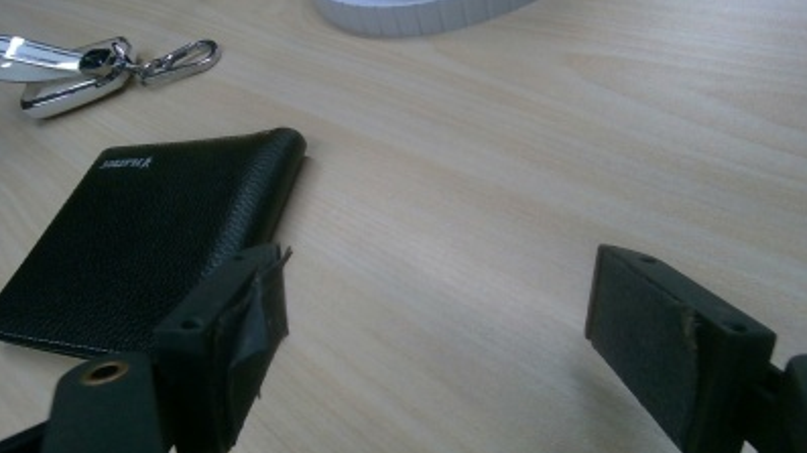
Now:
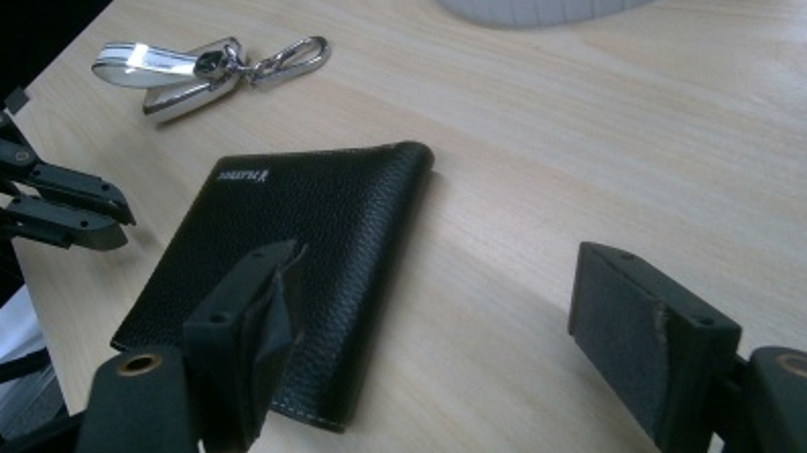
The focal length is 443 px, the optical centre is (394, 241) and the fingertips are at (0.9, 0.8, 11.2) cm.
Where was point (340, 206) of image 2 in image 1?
[219, 187]
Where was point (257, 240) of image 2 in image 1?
[136, 219]
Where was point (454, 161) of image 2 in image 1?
[324, 147]
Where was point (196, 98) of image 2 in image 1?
[81, 94]
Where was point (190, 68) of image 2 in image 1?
[75, 64]
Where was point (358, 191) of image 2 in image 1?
[237, 173]
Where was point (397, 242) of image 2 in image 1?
[271, 216]
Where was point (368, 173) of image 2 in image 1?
[247, 157]
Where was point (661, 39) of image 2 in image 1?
[493, 49]
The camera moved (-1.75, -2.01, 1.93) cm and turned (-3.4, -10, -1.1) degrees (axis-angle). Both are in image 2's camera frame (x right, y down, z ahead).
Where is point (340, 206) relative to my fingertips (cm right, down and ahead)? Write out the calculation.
Same point in image 1: (219, 187)
Lens distortion: small
With the camera's turn undone = (219, 187) rotated by (3.4, 10, 1.1) degrees = (304, 161)
Parallax in y = 161 - 206 = -45 px
Pixels from centre = 161 - 241 = -80 px
Depth = (focal length * move down - pixels from centre * move ahead) / parallax = (443 * (-2.01) - (-80) * 1.93) / (-45) = (-890.43 - (-154.4)) / (-45) = -736.03 / (-45) = 16.4 cm
Right of the camera = (x - centre x) * depth / focal length = (340 - 394) * 16.4 / 443 = -2.0 cm
Down from the camera = (y - centre y) * depth / focal length = (206 - 241) * 16.4 / 443 = -1.3 cm
Offset = (right, down, depth) - fingertips = (-2.0, -1.3, 16.4) - (0.9, 0.8, 11.2) = (-2.9, -2.1, 5.2) cm
If I closed now, would that point be between the fingertips? no
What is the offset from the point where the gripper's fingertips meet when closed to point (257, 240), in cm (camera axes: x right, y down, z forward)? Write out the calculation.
Same point in image 1: (136, 219)
Lens distortion: small
With the camera's turn undone = (136, 219) rotated by (3.4, 10, 1.1) degrees = (231, 191)
Parallax in y = 191 - 240 = -49 px
Pixels from centre = 191 - 241 = -50 px
Depth = (focal length * move down - pixels from centre * move ahead) / parallax = (443 * (-2.01) - (-50) * 1.93) / (-49) = (-890.43 - (-96.5)) / (-49) = -793.93 / (-49) = 16.2 cm
Right of the camera = (x - centre x) * depth / focal length = (257 - 394) * 16.2 / 443 = -5.0 cm
Down from the camera = (y - centre y) * depth / focal length = (240 - 241) * 16.2 / 443 = 0.0 cm
Offset = (right, down, depth) - fingertips = (-5.0, 0.0, 16.2) - (0.9, 0.8, 11.2) = (-5.9, -0.8, 5.0) cm
If I closed now, would that point be between the fingertips? no
